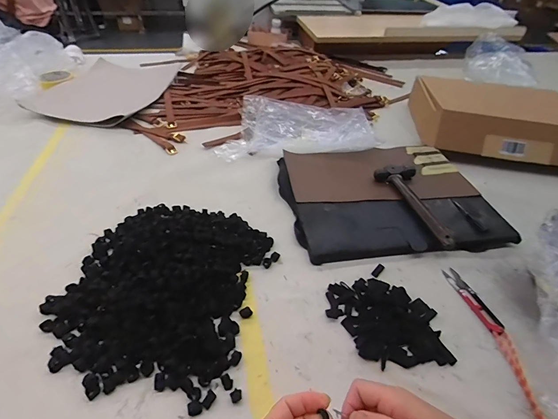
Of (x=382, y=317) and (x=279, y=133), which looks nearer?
(x=382, y=317)

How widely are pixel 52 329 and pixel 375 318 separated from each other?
40.0 centimetres

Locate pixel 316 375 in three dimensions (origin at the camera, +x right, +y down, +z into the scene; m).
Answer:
(0.042, 0.189, 0.376)

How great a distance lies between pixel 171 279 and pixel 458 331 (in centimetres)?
37.9

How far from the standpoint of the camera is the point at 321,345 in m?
0.403

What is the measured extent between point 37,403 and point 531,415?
52.3 centimetres

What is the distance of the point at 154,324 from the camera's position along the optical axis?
0.389 meters

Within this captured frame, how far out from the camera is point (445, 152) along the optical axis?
75.1 centimetres

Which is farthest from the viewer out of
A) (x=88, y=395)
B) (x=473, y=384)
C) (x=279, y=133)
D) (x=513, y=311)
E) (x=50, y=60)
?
(x=50, y=60)

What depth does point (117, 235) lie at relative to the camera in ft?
1.651

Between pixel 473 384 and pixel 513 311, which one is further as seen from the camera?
pixel 513 311

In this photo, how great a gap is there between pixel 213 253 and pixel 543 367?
43.2 cm

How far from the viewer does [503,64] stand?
3.668 ft

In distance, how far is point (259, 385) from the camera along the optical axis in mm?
365

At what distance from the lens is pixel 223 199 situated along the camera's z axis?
59.4 centimetres

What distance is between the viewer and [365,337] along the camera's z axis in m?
0.411

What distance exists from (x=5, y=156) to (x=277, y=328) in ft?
2.149

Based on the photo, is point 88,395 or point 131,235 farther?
point 131,235

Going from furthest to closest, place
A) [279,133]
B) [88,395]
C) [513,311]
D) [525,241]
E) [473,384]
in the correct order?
[279,133]
[525,241]
[513,311]
[473,384]
[88,395]

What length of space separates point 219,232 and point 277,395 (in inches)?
9.85

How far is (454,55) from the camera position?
133.2 cm

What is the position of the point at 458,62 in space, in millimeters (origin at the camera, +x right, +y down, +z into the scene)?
(718, -593, 1341)

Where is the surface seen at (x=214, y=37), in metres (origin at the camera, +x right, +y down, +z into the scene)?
(-0.268, -0.706, 1.351)
